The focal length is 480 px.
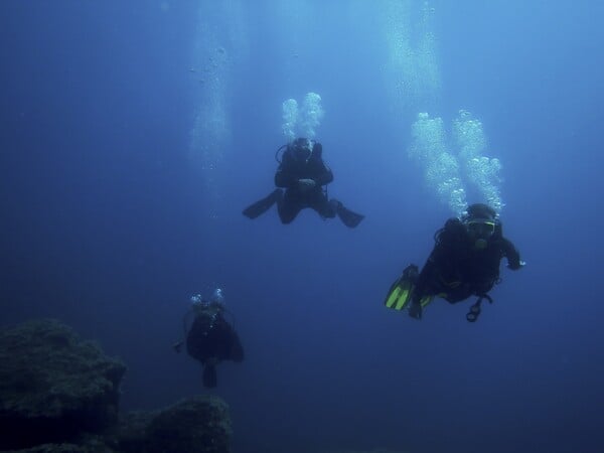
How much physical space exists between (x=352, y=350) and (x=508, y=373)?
2011 cm

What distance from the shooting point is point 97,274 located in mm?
56469

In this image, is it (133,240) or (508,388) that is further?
(133,240)

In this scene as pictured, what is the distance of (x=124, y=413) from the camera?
1063cm

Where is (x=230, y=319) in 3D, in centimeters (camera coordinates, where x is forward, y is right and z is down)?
(4866, -732, 947)

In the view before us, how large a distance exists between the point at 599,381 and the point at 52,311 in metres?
57.9

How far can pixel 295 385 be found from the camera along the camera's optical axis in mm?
40656

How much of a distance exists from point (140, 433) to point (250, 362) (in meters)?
38.6

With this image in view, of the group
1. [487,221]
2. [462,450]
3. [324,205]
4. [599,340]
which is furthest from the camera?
[599,340]

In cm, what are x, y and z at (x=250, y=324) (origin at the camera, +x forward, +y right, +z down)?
(5525, -599, 1133)

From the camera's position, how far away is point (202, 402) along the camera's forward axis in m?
8.23

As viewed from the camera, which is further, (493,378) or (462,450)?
(493,378)

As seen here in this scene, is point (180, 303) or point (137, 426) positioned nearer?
point (137, 426)

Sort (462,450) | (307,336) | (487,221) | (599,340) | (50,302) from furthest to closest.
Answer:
1. (599,340)
2. (307,336)
3. (50,302)
4. (462,450)
5. (487,221)

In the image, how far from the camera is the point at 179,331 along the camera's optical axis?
48.2m

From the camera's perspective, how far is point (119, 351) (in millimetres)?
38719

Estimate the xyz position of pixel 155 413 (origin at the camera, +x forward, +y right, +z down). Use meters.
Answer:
(10.27, -3.14, 4.01)

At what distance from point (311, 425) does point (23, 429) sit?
27.6 m

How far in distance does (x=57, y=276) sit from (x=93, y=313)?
7.86 m

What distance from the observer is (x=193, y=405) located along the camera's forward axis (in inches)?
323

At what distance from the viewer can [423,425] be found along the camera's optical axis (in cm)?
3706

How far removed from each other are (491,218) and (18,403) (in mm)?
8005

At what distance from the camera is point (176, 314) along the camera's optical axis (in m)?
51.4
